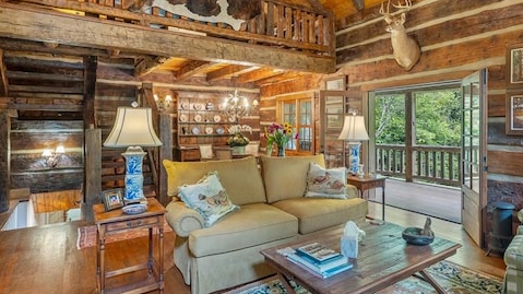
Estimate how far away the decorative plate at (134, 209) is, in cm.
269.3
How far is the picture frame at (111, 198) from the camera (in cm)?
275.2
